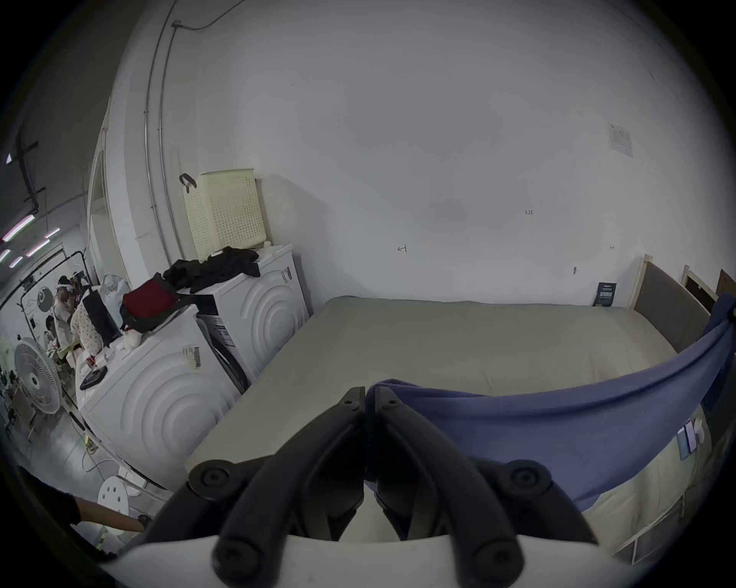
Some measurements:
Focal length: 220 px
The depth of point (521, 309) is ninety-one centimetres.
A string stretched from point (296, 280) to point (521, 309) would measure one hundred twenty-two centimetres.
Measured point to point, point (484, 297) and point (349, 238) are eighty-one centimetres apart.
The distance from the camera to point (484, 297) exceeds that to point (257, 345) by eighteen centimetres.
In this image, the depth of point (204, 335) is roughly sixty-five centimetres.
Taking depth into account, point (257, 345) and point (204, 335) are twenty-eight centimetres apart.
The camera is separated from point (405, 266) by one hundred fourteen centimetres.
